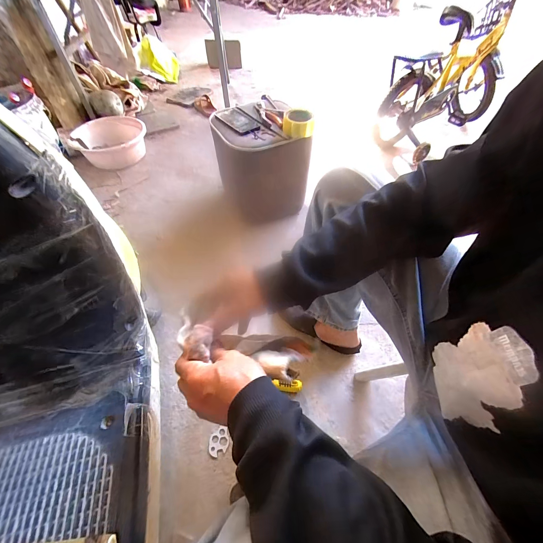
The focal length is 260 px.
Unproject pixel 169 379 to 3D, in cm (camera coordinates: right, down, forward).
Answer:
(-26.1, 27.7, 66.9)

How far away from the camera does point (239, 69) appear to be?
1866mm

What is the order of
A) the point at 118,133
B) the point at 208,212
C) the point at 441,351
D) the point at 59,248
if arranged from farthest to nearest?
the point at 118,133 → the point at 208,212 → the point at 59,248 → the point at 441,351

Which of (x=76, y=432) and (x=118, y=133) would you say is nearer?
(x=76, y=432)

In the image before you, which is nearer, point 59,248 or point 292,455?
point 292,455

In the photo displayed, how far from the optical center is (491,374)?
0.18 m

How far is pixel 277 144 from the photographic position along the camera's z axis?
780 millimetres

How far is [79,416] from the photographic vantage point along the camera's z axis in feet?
1.13

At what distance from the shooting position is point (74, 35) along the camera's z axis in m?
1.36

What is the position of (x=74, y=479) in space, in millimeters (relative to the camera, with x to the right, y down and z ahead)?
(-231, 244, 305)

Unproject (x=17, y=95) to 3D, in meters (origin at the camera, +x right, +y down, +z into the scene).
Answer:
(-0.894, -0.620, 0.916)

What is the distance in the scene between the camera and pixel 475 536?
0.787 feet

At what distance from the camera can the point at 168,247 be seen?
981mm

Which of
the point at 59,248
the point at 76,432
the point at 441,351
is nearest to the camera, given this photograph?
the point at 441,351

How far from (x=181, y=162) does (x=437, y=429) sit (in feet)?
4.29

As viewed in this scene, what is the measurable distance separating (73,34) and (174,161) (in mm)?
936

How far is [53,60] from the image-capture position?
3.559 ft

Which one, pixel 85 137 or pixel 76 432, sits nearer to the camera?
pixel 76 432

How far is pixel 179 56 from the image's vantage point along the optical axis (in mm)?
1892

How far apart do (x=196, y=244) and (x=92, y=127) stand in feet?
2.40

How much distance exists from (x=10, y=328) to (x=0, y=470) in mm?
176

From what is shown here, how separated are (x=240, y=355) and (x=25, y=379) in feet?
0.95

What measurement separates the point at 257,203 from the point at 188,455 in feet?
2.62
